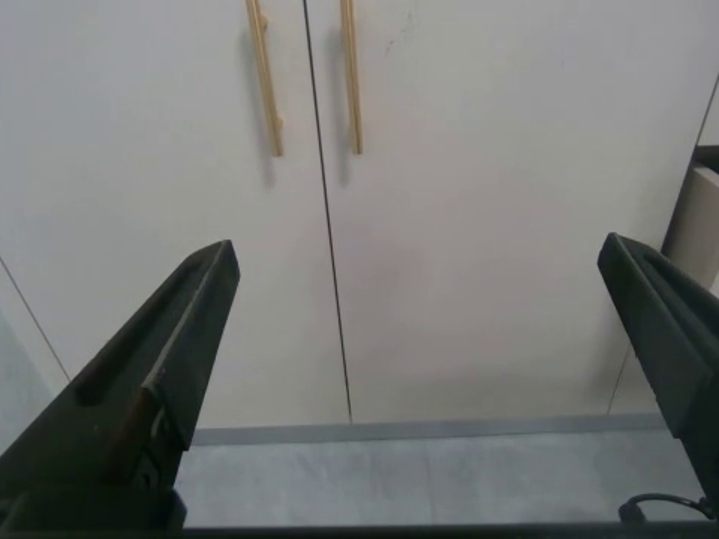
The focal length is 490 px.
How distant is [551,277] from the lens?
594 mm

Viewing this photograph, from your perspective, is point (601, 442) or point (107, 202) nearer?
point (107, 202)

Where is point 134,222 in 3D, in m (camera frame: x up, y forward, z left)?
(0.053, 0.562, 0.252)

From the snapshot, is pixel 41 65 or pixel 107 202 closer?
pixel 41 65

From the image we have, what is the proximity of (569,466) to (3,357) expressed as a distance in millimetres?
839

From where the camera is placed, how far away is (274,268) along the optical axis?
59.3cm

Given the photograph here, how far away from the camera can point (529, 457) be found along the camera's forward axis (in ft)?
2.620

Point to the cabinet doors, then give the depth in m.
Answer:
[508, 225], 0.554 m

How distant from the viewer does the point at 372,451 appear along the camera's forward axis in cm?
81.8

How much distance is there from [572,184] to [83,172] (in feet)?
1.722

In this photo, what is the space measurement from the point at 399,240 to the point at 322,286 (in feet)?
0.372

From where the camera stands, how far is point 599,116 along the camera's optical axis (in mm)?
483

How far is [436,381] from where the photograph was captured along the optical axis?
697mm

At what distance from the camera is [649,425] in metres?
0.813

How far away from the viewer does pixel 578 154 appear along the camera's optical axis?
0.506 metres

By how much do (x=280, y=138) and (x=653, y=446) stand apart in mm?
790

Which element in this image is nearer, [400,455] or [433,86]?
[433,86]

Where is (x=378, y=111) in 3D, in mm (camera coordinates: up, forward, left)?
(156, 486, -19)
